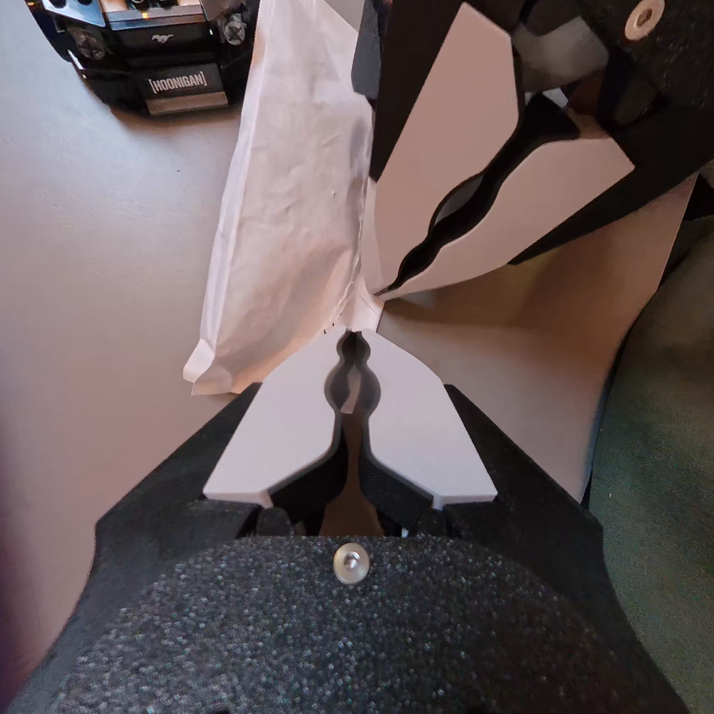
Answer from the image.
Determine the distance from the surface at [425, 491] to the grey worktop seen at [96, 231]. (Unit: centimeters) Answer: About 15.9 cm, straight-line.
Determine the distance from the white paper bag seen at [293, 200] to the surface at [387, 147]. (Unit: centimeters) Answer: About 4.5 cm, straight-line.
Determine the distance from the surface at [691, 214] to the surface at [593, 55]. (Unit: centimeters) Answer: About 26.5 cm, straight-line.
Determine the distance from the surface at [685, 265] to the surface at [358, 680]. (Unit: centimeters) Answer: About 26.5 cm, straight-line.
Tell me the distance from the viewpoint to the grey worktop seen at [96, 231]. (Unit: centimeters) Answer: Somewhere near 12.5 cm.
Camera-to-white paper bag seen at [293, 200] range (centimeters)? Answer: Estimated at 11.7 cm.
